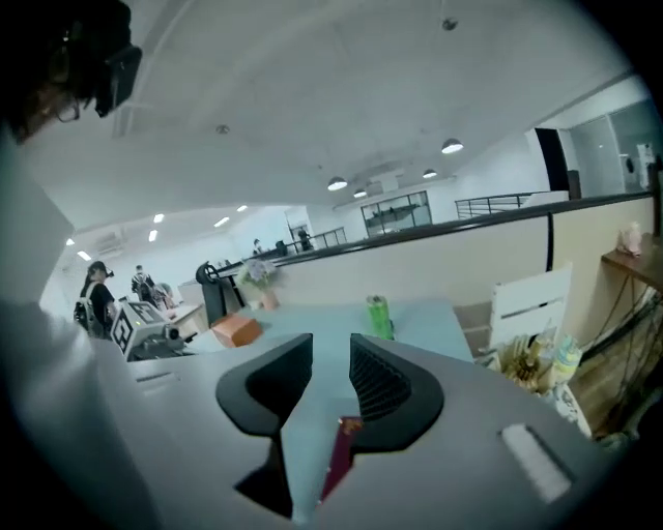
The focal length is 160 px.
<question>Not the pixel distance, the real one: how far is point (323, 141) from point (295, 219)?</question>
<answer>286.1 centimeters</answer>
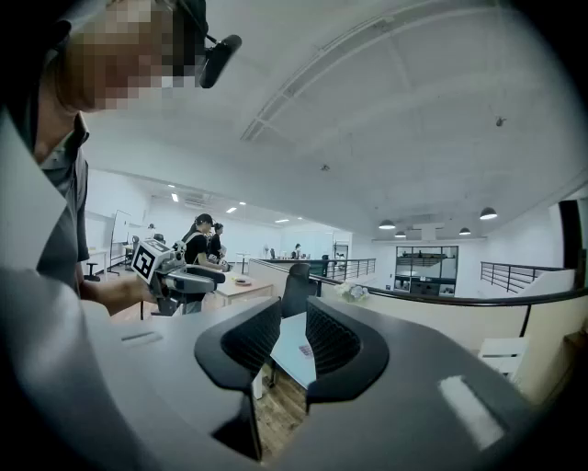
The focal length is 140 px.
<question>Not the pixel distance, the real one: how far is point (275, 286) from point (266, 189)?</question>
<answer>196.3 centimeters</answer>
